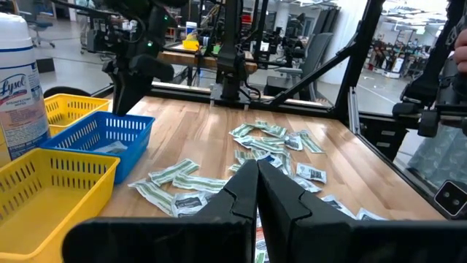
Question: Should a planner that only sees the right half of the picture be able to grasp the yellow bin at [57, 182]?
1) yes 2) no
Answer: 2)

Question: Suppose you stand behind the camera facing the same way. Which shoulder, left or right, is the yellow bin at [57, 182] farther from?
1) right 2) left
Answer: 1)

